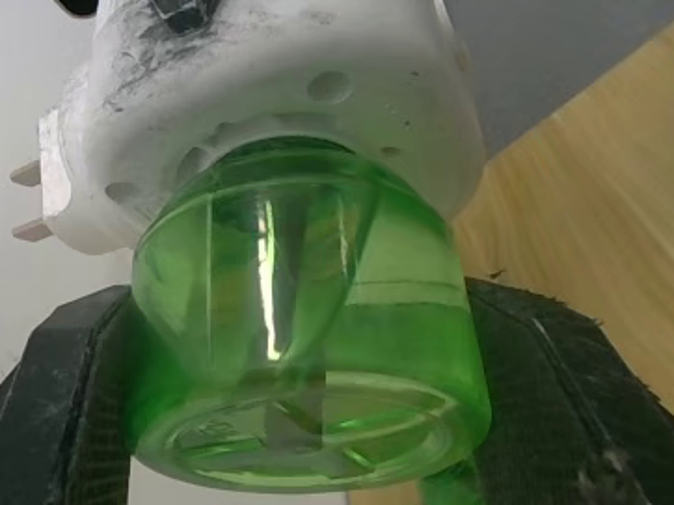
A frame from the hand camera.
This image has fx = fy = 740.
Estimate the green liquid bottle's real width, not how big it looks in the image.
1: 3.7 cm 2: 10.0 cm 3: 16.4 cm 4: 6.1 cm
1

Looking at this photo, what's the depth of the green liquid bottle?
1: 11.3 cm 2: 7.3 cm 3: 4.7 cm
2

